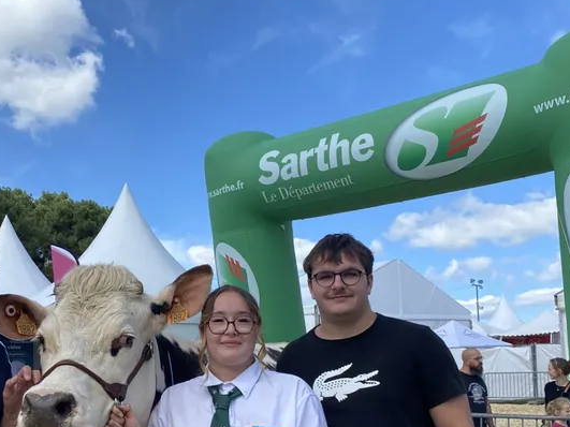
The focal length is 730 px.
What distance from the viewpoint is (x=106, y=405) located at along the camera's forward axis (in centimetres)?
212

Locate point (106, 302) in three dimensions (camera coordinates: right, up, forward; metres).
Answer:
(-0.60, -0.30, 2.38)

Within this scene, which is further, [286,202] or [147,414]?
[286,202]

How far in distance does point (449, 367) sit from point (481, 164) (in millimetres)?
8287

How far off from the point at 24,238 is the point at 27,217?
126 cm

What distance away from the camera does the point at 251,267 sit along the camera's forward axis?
41.6 ft

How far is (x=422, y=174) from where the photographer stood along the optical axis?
421 inches

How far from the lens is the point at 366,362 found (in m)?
2.35

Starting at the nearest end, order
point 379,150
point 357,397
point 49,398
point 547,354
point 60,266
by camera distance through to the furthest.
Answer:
point 49,398, point 357,397, point 60,266, point 379,150, point 547,354

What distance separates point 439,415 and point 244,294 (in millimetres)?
734

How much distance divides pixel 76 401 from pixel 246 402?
49 centimetres

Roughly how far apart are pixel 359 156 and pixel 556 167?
2.78m

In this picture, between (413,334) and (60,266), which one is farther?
(60,266)

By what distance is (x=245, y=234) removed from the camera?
12.7 m

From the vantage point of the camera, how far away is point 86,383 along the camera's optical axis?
82.6 inches

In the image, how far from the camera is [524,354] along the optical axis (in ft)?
79.5

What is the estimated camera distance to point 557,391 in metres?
8.40

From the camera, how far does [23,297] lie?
2.52m

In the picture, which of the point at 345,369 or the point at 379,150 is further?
the point at 379,150

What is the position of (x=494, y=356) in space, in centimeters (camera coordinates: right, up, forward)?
(683, -475, 2411)

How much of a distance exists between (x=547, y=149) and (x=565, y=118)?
50cm

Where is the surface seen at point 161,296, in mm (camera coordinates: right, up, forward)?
(-458, -310, 2644)

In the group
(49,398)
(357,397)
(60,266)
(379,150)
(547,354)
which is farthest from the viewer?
(547,354)
